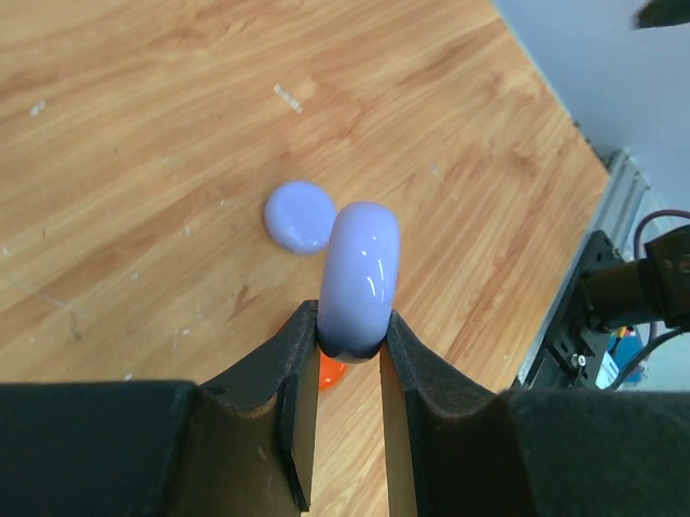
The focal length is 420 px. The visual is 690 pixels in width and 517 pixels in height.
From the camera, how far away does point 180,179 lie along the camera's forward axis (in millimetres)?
252

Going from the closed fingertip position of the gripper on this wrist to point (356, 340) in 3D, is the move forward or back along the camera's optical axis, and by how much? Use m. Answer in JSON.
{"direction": "back", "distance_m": 0.038}

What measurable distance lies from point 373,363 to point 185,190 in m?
0.165

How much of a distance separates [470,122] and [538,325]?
0.703 ft

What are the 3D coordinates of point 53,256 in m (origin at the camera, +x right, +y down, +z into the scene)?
(-0.148, -0.003, 0.207)

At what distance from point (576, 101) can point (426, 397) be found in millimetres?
703

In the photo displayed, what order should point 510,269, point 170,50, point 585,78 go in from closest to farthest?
point 170,50 → point 510,269 → point 585,78

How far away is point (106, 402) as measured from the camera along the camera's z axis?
33 millimetres

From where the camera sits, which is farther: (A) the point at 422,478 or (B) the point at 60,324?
(B) the point at 60,324

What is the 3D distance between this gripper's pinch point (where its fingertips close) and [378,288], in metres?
0.042

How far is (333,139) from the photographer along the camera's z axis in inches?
12.82

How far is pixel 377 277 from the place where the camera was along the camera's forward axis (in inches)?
4.36

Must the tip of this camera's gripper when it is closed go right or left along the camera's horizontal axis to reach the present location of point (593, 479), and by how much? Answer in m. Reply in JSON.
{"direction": "right", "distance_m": 0.018}

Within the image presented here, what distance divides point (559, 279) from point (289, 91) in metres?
0.326

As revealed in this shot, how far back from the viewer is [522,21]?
0.608 m

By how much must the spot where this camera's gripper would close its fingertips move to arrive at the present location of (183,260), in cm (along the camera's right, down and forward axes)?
(-9.5, -2.0, 9.1)

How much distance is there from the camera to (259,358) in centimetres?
9.4

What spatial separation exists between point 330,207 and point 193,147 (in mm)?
94

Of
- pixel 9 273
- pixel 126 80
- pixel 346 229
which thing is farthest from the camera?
pixel 126 80

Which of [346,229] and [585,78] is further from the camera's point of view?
[585,78]

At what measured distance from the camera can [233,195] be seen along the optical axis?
26.8cm

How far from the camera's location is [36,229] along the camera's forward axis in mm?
206

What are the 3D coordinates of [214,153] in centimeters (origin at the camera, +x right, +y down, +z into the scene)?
(-8.8, -7.0, 26.9)

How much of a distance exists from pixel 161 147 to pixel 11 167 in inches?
2.92

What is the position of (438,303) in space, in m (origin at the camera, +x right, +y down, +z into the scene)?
(0.069, 0.033, 0.337)

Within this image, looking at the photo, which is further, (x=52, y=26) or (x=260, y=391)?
(x=52, y=26)

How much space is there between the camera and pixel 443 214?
0.370m
